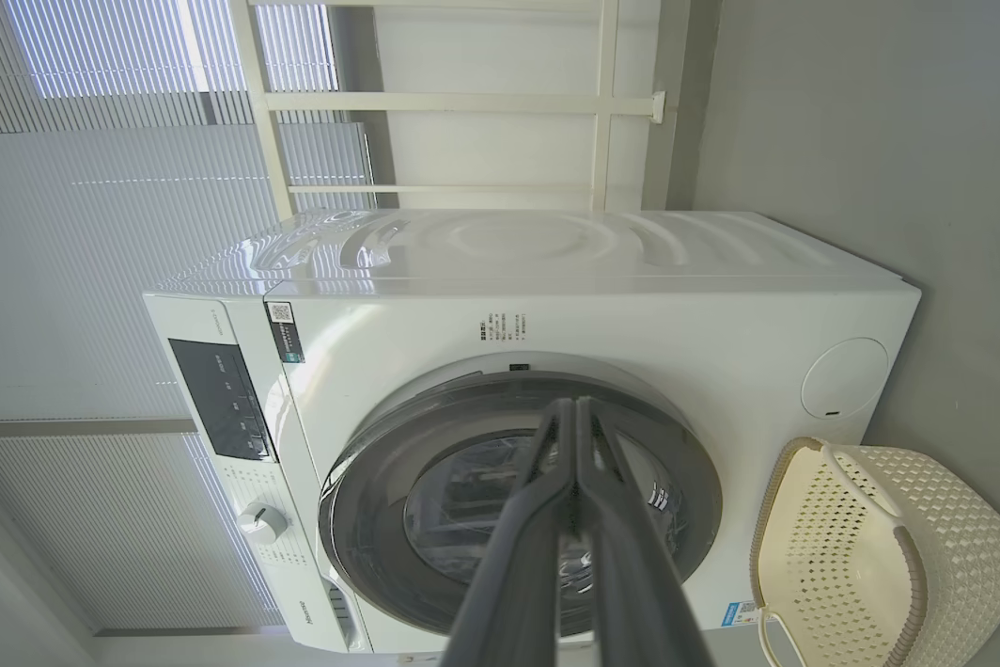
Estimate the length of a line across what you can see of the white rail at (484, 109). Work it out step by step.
Real size ≈ 82.2 cm
Opposite edges: (252, 109), (663, 109)
Apparent size = 663 - 252 = 411 px
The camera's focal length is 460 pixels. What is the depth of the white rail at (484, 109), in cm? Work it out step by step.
Distance = focal length × real size / apparent size = 460 × 82.2 / 411 = 92.0 cm
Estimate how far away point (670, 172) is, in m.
0.949
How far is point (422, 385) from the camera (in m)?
0.436
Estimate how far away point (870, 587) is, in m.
0.548
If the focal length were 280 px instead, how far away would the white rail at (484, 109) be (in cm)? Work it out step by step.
Distance = focal length × real size / apparent size = 280 × 82.2 / 411 = 56.0 cm
